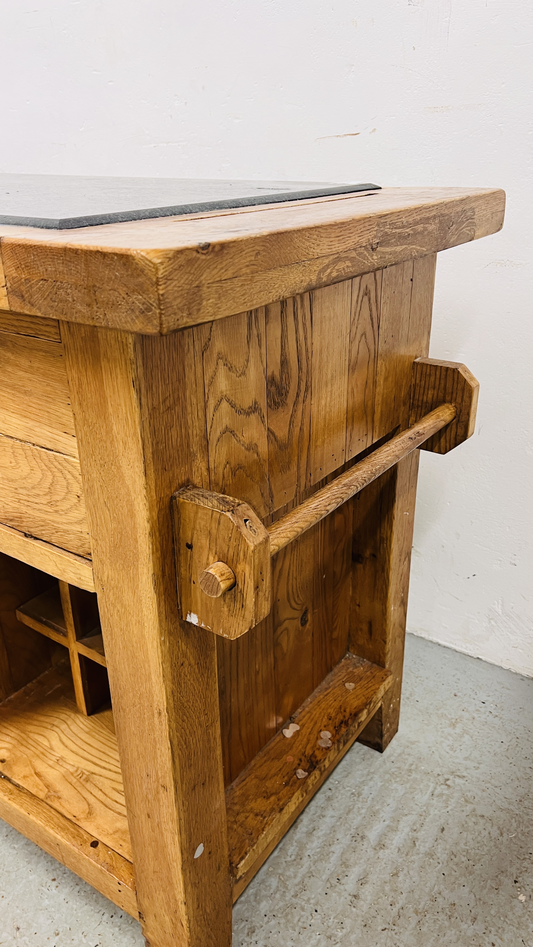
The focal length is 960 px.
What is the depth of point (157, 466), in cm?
115.1
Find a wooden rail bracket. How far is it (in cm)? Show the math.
Position in the image: (249, 545)
Endpoints: (178, 597), (474, 381)
Apparent span = √((474 − 178)² + (597 − 381)²) = 366 px
True span ≈ 45.7 cm
Distance = focal length × true span / apparent span = 960 × 45.7 / 366 = 119.9 cm
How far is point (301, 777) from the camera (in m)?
1.668
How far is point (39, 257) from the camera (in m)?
1.040
